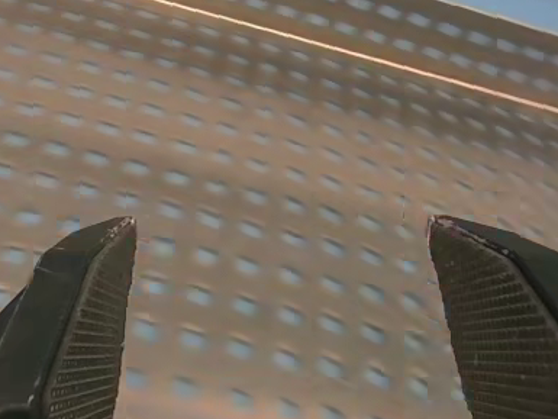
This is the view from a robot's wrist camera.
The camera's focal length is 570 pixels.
The distance from the camera to the surface at (28, 87) is 23 centimetres.
The nearer to the camera, of the surface at (39, 44) and the surface at (218, 408), is the surface at (218, 408).
A straight line from the surface at (329, 68) to the surface at (28, 87) would be 15 centimetres long.
From where the picture was taken, the surface at (521, 297) is about 8 centimetres away.
When the surface at (3, 186) and the surface at (555, 144) are compared by camera distance, the farther is the surface at (555, 144).
distance from the surface at (521, 297) to the surface at (555, 144) is roughly 28 centimetres
The actual distance between the surface at (39, 44) and the surface at (3, 186) is close to 8 centimetres.
The range from the camera to the surface at (329, 68) is 30 centimetres.
